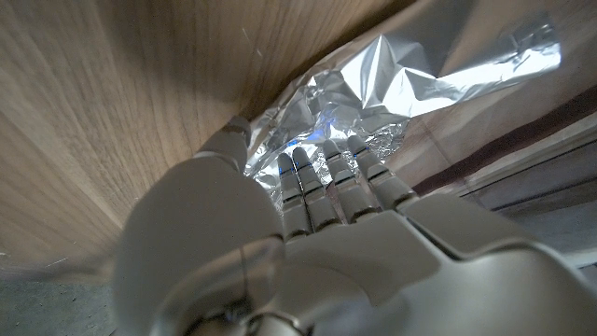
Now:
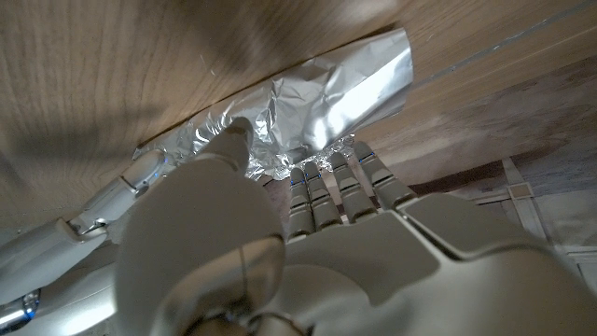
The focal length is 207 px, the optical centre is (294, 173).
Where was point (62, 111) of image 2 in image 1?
[135, 155]
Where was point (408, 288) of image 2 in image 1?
on the gripper
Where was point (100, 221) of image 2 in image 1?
hidden
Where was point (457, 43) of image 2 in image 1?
out of view
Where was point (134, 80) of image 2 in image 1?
[185, 93]
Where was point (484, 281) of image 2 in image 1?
on the gripper
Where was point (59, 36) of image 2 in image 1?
[103, 57]
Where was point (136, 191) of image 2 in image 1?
hidden
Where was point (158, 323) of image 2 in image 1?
on the gripper
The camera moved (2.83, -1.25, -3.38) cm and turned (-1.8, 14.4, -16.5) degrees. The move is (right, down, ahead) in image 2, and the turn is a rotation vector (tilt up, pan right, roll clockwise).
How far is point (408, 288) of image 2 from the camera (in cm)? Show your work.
Same point in image 1: it moves with the camera, so can't triangulate
Depth by eye ~ 5.2 cm
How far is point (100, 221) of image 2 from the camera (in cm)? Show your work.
Same point in image 1: hidden, so can't triangulate
Depth by eye ~ 14.0 cm
